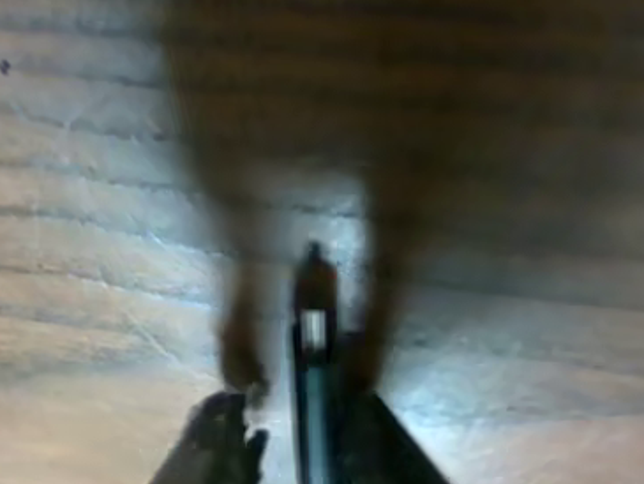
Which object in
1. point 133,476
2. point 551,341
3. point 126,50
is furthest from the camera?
point 133,476

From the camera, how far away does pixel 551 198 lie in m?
0.069

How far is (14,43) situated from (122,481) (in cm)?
9.6

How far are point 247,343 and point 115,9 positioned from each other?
0.173 feet

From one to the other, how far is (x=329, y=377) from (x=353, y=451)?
0.012 meters

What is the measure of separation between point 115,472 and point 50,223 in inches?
2.62

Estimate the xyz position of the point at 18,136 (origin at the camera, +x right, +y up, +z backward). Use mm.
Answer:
(-39, 13, -69)

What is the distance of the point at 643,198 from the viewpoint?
68 millimetres

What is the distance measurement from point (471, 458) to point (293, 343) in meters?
0.040

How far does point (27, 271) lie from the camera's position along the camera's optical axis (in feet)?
0.277

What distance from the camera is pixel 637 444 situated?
9.7cm

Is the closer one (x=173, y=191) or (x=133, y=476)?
(x=173, y=191)

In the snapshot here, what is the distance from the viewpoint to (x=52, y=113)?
0.219 feet

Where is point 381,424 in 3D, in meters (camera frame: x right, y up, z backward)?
(0.008, -0.026, -0.084)

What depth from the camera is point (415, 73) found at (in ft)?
0.202

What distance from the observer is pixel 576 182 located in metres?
0.068

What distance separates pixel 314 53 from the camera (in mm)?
61

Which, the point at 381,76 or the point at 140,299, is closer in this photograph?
the point at 381,76

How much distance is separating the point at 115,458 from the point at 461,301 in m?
0.080

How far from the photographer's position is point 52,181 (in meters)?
0.073

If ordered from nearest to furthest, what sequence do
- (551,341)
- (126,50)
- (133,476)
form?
(126,50)
(551,341)
(133,476)

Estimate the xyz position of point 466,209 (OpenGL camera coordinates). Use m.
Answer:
(0.017, 0.004, -0.071)

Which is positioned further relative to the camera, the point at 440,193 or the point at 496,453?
the point at 496,453
